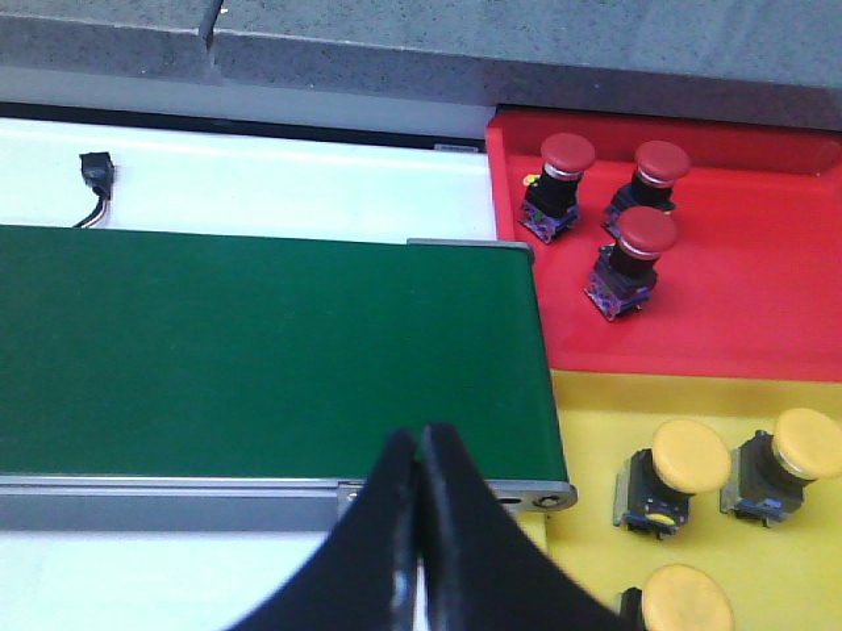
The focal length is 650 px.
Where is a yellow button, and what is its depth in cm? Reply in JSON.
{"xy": [691, 459], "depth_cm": 30.9}
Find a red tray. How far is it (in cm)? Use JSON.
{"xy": [746, 296], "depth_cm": 47.7}
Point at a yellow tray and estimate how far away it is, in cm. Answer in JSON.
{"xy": [779, 572], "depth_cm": 35.6}
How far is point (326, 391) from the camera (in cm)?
32.7
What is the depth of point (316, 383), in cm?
32.9
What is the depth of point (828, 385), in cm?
40.1
